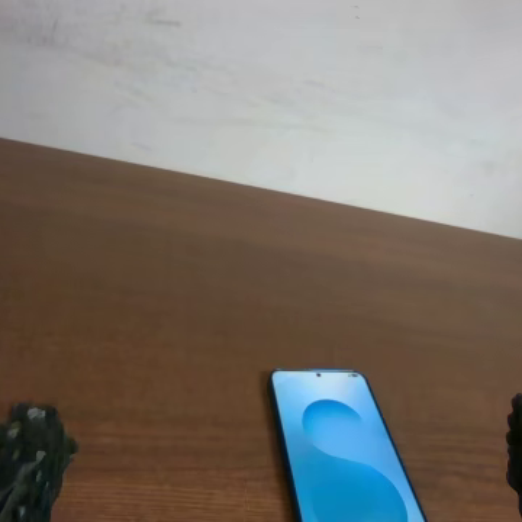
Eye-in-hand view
What is the full left/right, up/down, forward/back move of the jaws toward the phone? -> Right by 1.3 in, down by 6.5 in and forward by 5.0 in
